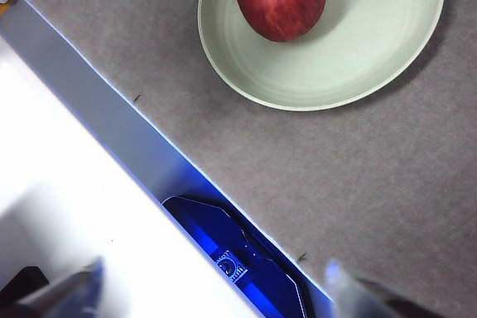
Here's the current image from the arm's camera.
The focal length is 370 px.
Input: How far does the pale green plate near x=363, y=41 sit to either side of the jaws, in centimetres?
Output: I need to move sideways to line up with the pale green plate, and the move is 12.3 centimetres to the right.
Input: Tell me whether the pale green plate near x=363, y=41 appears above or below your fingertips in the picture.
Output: In the picture, the pale green plate near x=363, y=41 is above the fingertips.
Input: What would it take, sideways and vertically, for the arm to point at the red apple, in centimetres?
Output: Aligning the claw with the red apple in the gripper's own frame takes 4.8 centimetres to the right and 9.6 centimetres up.
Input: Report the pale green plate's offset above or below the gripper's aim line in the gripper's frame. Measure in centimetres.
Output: On the wrist cam picture, the pale green plate is away from where the fingers aim, vertically, by 8.1 centimetres up.
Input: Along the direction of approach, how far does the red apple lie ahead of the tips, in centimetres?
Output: Measured along the approach axis, the fingertips are short of the red apple by 20.7 centimetres.
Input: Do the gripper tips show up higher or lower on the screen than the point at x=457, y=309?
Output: In the photo, the gripper tips appear higher than the point at x=457, y=309.
